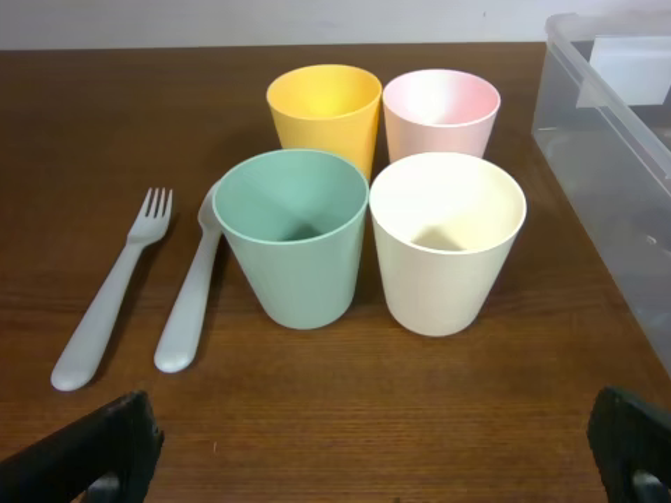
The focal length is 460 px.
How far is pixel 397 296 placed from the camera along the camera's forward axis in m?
0.245

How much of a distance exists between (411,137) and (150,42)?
457 mm

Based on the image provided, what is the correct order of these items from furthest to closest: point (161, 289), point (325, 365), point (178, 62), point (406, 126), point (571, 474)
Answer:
point (178, 62) > point (161, 289) > point (406, 126) > point (325, 365) > point (571, 474)

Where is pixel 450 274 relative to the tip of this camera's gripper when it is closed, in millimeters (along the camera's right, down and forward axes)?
(45, -23, 113)

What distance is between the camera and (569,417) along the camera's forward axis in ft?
0.730

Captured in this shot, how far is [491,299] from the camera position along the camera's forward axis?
0.279 meters

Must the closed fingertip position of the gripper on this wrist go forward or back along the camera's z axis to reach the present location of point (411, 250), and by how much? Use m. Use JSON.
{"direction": "forward", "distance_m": 0.107}

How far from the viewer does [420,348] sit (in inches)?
10.21

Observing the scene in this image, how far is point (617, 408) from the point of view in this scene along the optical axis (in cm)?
8.1

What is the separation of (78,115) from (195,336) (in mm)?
334

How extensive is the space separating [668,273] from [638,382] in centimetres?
6.3

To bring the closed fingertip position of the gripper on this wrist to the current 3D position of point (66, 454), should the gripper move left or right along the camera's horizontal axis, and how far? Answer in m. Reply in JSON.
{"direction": "left", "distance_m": 0.049}

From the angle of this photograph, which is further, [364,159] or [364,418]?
[364,159]

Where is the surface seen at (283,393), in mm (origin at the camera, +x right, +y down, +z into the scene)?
(-28, 76, 248)

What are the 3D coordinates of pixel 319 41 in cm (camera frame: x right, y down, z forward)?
(-1.9, -26.4, 57.2)

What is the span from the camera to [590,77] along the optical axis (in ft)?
0.942

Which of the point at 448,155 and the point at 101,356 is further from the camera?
the point at 101,356

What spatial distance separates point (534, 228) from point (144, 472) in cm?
29.7

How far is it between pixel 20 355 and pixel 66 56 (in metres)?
0.456

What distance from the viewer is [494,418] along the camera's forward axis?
22.6 centimetres

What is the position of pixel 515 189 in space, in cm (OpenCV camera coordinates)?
(9.1, -3.1, 22.1)

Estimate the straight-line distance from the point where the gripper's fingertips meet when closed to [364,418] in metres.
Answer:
0.148

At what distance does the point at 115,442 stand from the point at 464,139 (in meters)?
0.248

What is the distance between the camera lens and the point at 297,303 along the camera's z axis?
9.84 inches

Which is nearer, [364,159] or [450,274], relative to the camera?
[450,274]

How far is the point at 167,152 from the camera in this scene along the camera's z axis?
1.386 ft

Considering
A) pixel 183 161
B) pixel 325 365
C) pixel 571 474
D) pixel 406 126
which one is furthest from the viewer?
pixel 183 161
